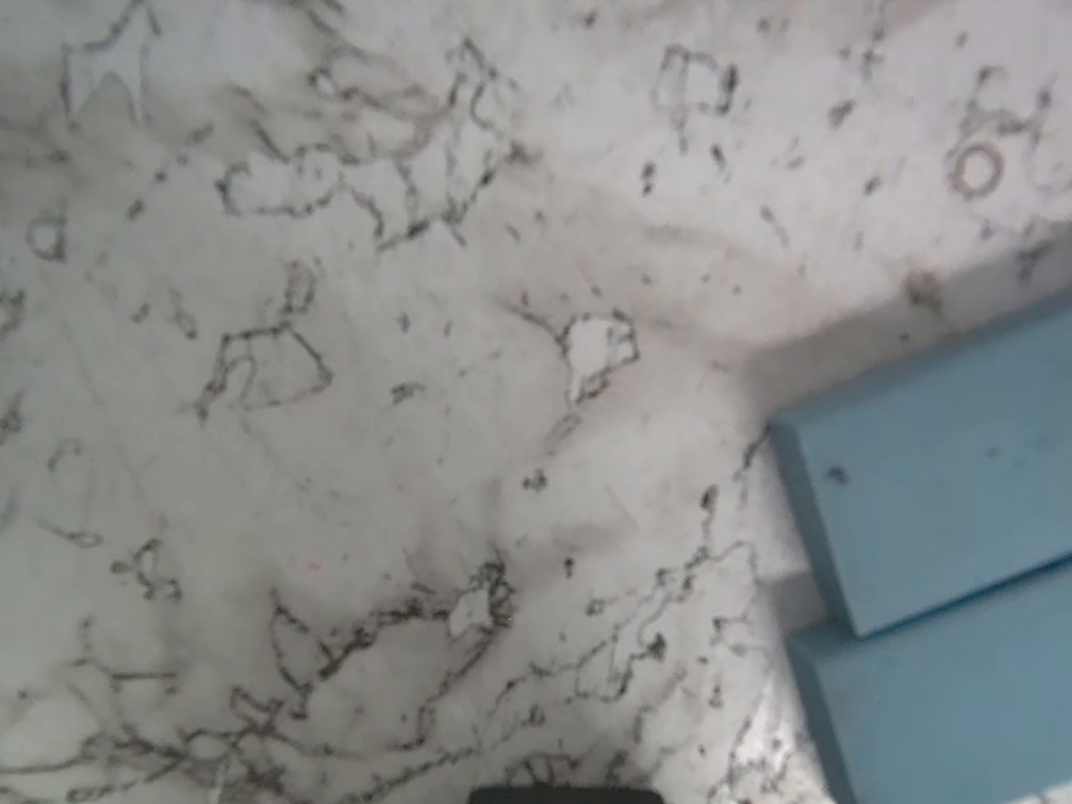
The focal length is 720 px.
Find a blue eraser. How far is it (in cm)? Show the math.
Location: (1060, 427)
Endpoints: (976, 333), (1065, 554)
Size in the image = √((1065 - 976)² + (554 - 333)²) = 238 px
Real size ≈ 2.6 cm
Distance from the camera = focal length · real size / size in the image = 720 · 2.6 / 238 = 7.9 cm
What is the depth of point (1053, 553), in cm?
8.1
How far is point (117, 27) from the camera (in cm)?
7.5
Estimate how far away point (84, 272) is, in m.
0.080
